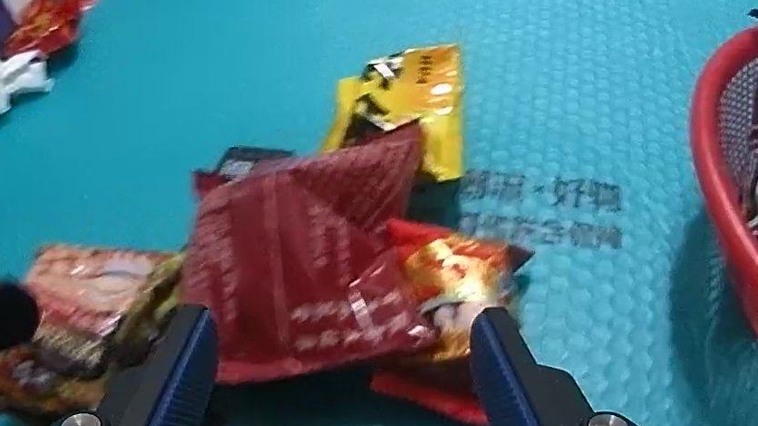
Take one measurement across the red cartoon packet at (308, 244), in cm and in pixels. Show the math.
True span ≈ 6.7 cm
Edges: (291, 159), (333, 367)
Span in pixels = √((333 - 291)² + (367 - 159)²) = 212 px
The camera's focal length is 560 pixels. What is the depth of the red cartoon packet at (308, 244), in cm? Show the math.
Distance = focal length · true span / span in pixels = 560 · 6.7 / 212 = 17.7 cm
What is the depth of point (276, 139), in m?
0.270
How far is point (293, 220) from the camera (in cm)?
17.4
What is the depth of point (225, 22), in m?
0.356
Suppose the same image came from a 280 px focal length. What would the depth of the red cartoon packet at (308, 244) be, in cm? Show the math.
Distance = focal length · true span / span in pixels = 280 · 6.7 / 212 = 8.8 cm
